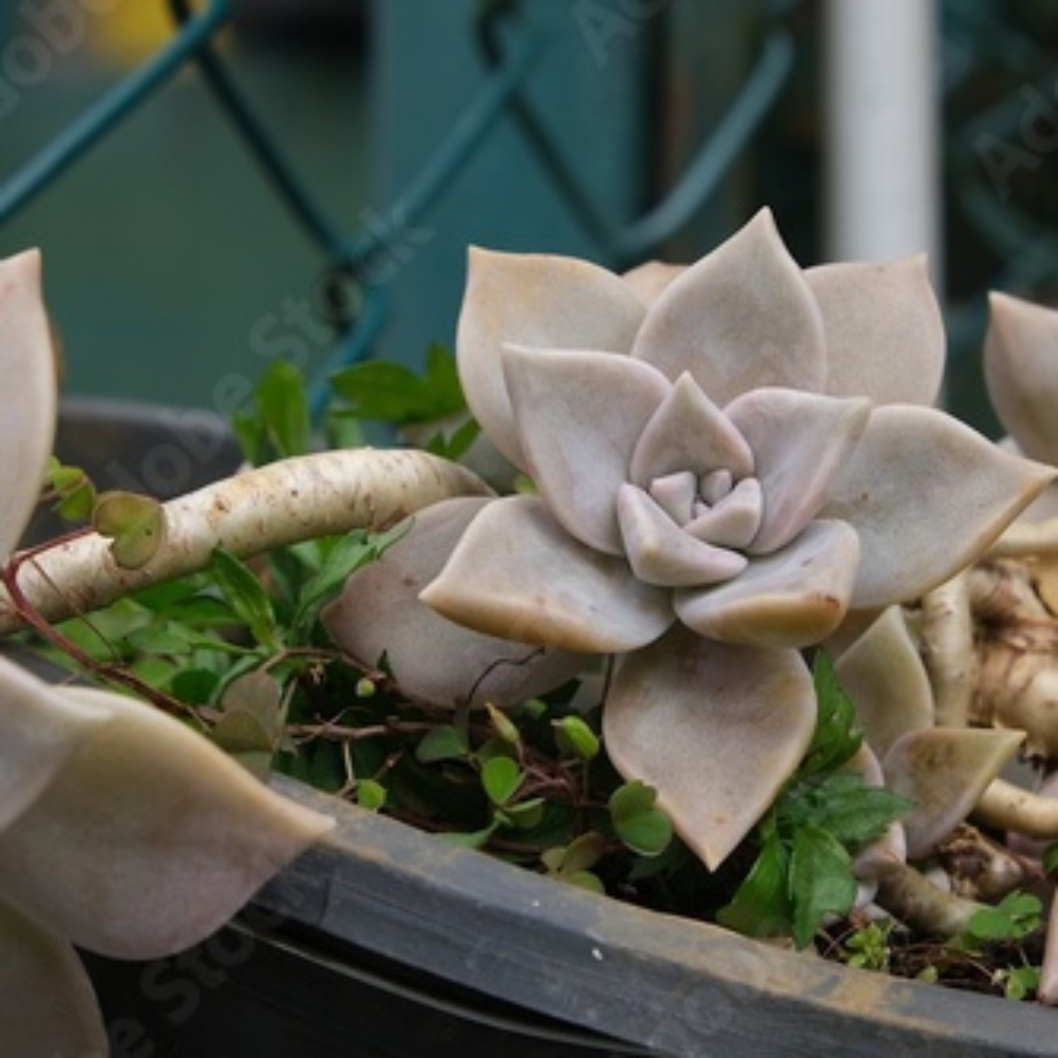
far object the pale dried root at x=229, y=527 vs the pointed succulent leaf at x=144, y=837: pale dried root
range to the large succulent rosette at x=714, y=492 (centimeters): 47
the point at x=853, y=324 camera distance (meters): 0.49
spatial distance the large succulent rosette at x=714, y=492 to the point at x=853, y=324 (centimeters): 4
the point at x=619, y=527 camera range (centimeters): 46
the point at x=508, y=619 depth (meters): 0.44
